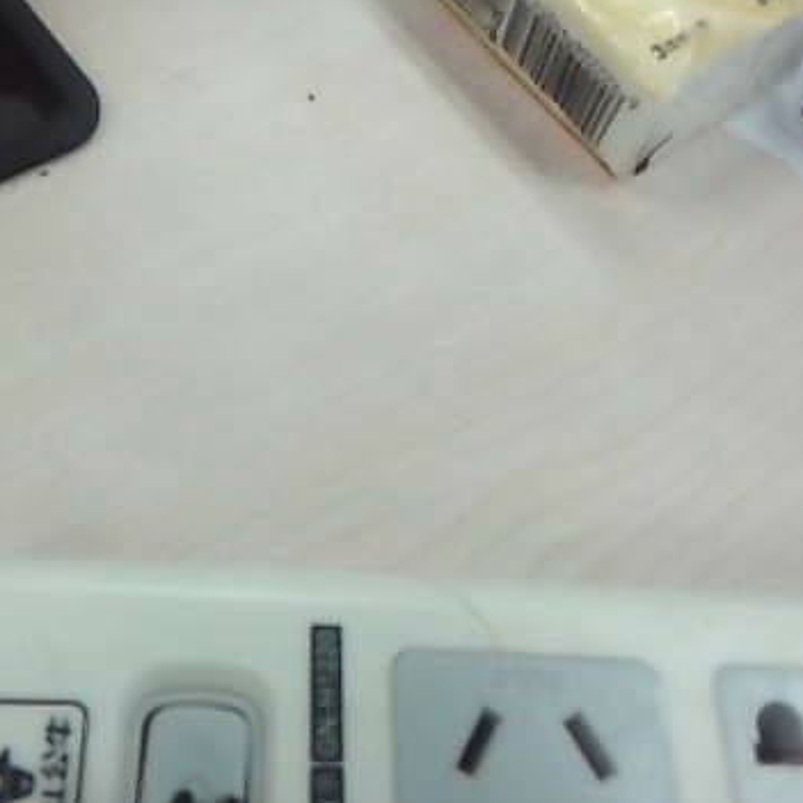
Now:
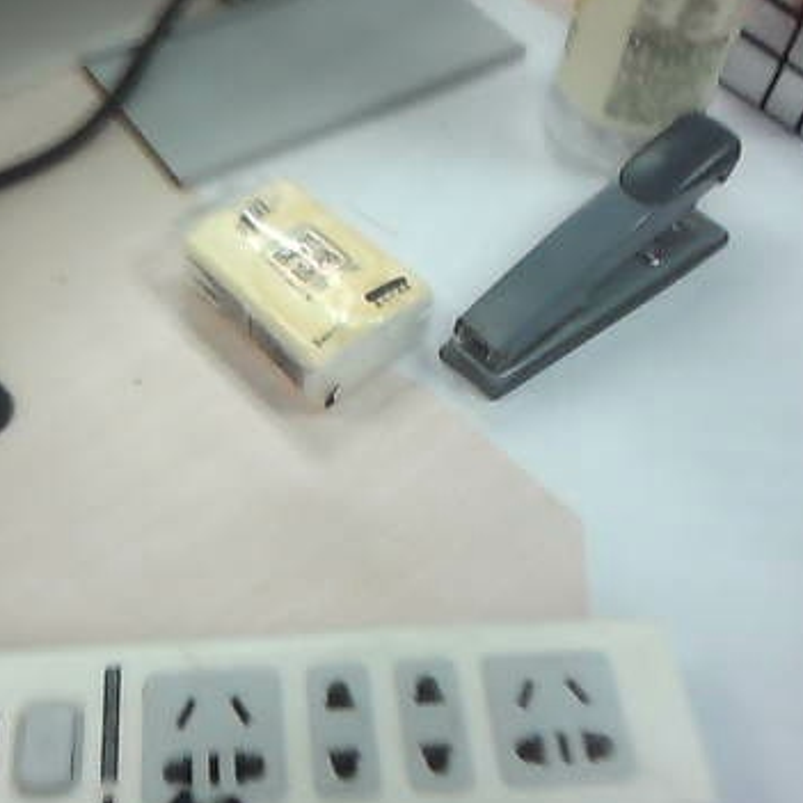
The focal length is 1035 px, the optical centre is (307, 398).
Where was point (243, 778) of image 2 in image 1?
out of view
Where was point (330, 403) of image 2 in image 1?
[640, 170]
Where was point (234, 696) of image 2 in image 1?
[573, 715]
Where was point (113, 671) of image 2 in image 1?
[326, 634]
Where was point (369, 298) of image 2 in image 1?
out of view
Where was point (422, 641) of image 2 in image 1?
out of view
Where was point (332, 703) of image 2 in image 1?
[771, 751]
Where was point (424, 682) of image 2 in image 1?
out of view
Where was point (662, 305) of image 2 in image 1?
out of view
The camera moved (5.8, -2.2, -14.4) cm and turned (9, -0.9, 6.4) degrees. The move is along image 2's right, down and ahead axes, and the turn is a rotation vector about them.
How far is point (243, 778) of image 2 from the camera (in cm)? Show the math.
Match in image 1: out of view, so can't triangulate
Depth: about 25.1 cm
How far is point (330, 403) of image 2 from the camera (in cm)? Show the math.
Match in image 1: (640, 170)
Lens distortion: small
Corrected for the turn = (640, 170) rotated by (-9, 0.9, -6.4) degrees = (632, 299)
Parallax in x = 632 - 330 = 302 px
Pixels from centre = 632 - 307 = 325 px
Depth = (focal length * move right - pixels from centre * move ahead) / parallax = (1035 * 5.8 - 325 * (-14.4)) / 302 = (6003 - (-4680)) / 302 = 10683 / 302 = 35.4 cm
